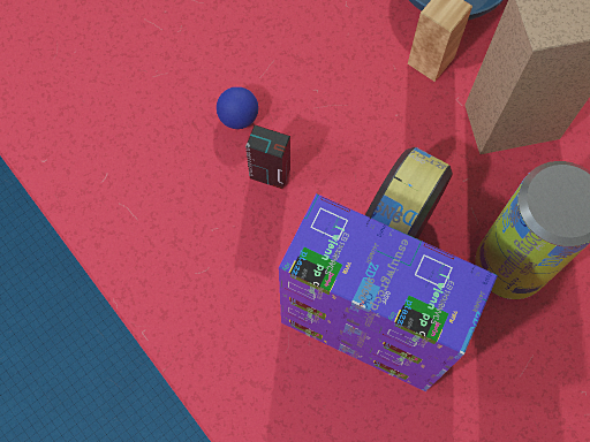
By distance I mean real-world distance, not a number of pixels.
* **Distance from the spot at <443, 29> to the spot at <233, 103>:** 0.159 meters
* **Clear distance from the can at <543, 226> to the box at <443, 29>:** 0.129 meters
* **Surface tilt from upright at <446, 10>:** 90 degrees
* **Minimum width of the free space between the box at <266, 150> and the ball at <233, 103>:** 0.021 meters
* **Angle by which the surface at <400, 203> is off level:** 16 degrees
